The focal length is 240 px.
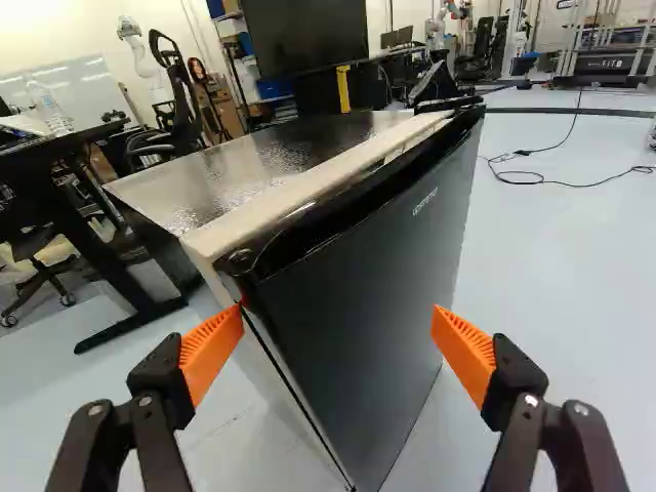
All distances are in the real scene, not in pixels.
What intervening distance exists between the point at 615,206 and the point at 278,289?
2.176 meters

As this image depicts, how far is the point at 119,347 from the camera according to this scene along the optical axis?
1.157 metres

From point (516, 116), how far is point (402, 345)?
4.277 m

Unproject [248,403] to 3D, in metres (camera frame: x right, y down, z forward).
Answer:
(-0.314, 0.513, 0.851)

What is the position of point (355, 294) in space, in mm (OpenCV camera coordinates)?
(16, 37, 236)

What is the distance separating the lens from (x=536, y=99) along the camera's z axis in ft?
12.541

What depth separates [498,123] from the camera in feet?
10.365

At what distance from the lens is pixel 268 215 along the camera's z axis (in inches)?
7.15

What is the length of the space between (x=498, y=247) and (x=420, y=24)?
291.05 inches

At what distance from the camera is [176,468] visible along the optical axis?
0.258 ft

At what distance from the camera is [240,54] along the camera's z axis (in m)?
3.927

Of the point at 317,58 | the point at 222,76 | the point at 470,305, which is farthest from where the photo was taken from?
the point at 222,76

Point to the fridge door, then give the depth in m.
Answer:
(359,298), 0.243 m

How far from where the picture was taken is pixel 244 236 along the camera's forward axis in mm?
165

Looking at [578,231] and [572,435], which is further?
[578,231]

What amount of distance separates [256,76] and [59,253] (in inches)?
158.93

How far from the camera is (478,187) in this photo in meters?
1.867

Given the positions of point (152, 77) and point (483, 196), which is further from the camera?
point (152, 77)
